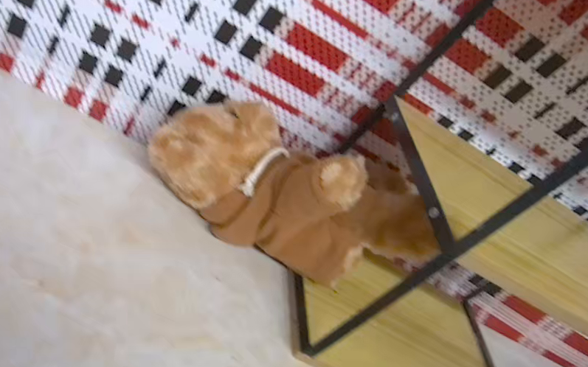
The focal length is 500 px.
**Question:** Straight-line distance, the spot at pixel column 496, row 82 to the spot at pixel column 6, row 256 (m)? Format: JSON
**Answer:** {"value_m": 0.499}

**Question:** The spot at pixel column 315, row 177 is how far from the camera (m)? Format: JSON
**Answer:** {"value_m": 0.432}

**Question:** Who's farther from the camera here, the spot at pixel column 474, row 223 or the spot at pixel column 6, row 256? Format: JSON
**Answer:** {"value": "spot at pixel column 474, row 223"}

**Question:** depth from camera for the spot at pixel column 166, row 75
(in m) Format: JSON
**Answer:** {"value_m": 0.523}

